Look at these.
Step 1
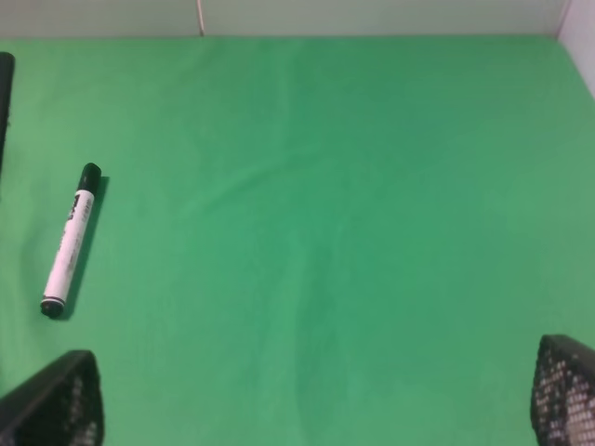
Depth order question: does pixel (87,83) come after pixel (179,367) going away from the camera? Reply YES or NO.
YES
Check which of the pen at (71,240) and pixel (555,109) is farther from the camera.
pixel (555,109)
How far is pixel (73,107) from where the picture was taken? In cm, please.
56.9 centimeters
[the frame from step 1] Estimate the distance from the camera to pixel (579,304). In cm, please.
41.2 centimeters
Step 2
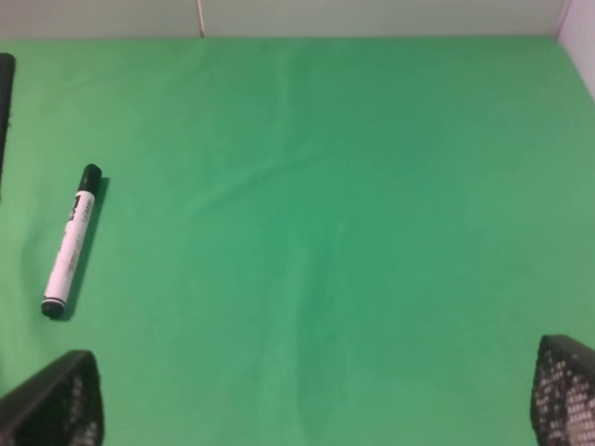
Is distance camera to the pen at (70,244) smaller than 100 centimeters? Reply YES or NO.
YES
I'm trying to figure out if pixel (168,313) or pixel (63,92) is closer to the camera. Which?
pixel (168,313)
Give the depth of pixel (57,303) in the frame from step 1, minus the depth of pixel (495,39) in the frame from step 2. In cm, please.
-25.2 centimeters
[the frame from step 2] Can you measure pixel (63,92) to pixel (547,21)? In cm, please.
54.3 centimeters
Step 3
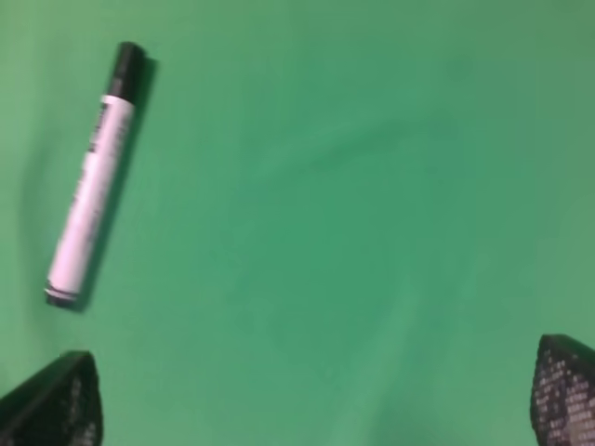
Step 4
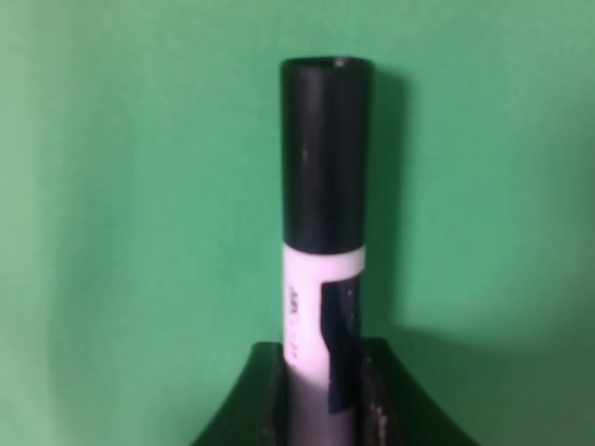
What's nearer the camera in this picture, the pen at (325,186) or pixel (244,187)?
the pen at (325,186)
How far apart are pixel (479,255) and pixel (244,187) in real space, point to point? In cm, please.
5.3 centimeters
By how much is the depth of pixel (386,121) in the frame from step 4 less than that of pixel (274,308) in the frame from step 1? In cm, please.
30.0 centimeters
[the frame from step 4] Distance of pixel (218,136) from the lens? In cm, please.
11.4 centimeters
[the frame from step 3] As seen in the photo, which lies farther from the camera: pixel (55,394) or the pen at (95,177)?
the pen at (95,177)
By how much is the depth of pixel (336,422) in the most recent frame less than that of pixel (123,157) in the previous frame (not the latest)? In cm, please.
20.7 centimeters
